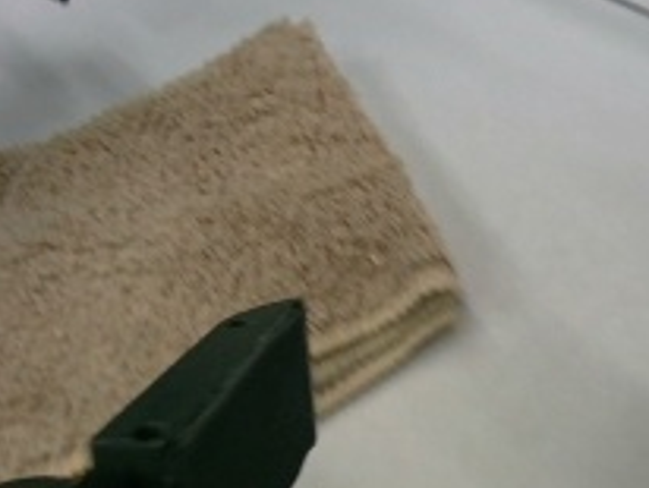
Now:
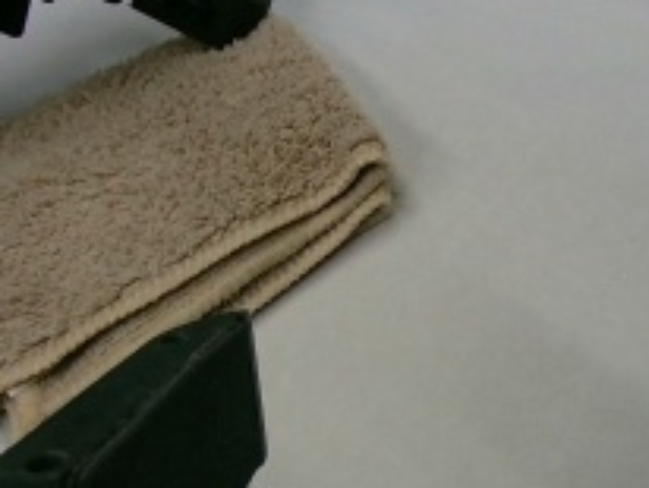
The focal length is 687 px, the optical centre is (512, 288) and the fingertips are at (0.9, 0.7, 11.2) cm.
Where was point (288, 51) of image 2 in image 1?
[342, 124]
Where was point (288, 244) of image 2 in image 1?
[338, 366]
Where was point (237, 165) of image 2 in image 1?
[283, 266]
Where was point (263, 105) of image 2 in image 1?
[310, 185]
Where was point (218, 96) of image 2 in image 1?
[258, 166]
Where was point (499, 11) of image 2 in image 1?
[581, 88]
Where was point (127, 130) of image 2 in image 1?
[150, 193]
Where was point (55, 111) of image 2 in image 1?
[69, 157]
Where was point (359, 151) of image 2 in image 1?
[424, 275]
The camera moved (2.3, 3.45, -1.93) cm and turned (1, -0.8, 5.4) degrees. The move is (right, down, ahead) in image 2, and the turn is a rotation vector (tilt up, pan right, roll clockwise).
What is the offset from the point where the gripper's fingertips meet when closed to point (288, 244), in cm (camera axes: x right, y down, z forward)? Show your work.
Same point in image 1: (338, 366)
Lens distortion: small
Without the rotation = (338, 366) rotated by (-1, 0.8, -5.4) degrees = (356, 393)
Disparity in y = 393 − 244 = 149 px
Pixels from centre = 393 − 288 = 105 px
Depth = (focal length × move down − pixels from centre × move ahead) ÷ disparity = (687 × 3.45 − 105 × (-1.93)) ÷ 149 = (2370.15 − (-202.65)) ÷ 149 = 2572.8 ÷ 149 = 17.3 cm
Right of the camera = (x − centre x) × depth ÷ focal length = (288 − 512) × 17.3 ÷ 687 = -5.6 cm
Down from the camera = (y − centre y) × depth ÷ focal length = (244 − 288) × 17.3 ÷ 687 = -1.1 cm
Offset = (right, down, depth) − fingertips = (-5.6, -1.1, 17.3) − (0.9, 0.7, 11.2) = (-6.5, -1.8, 6.1) cm
Between the fingers? no
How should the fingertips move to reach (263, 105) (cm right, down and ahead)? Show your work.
Same point in image 1: (310, 185)
Lens distortion: small
Without the rotation = (310, 185) rotated by (-1, 0.8, -5.4) degrees = (313, 216)
Disparity in y = 216 − 105 = 111 px
Pixels from centre = 216 − 288 = -72 px
Depth = (focal length × move down − pixels from centre × move ahead) ÷ disparity = (687 × 3.45 − (-72) × (-1.93)) ÷ 111 = (2370.15 − 138.96) ÷ 111 = 2231.19 ÷ 111 = 20.1 cm
Right of the camera = (x − centre x) × depth ÷ focal length = (263 − 512) × 20.1 ÷ 687 = -7.3 cm
Down from the camera = (y − centre y) × depth ÷ focal length = (105 − 288) × 20.1 ÷ 687 = -5.4 cm
Offset = (right, down, depth) − fingertips = (-7.3, -5.4, 20.1) − (0.9, 0.7, 11.2) = (-8.2, -6.1, 8.9) cm
Between the fingers? no
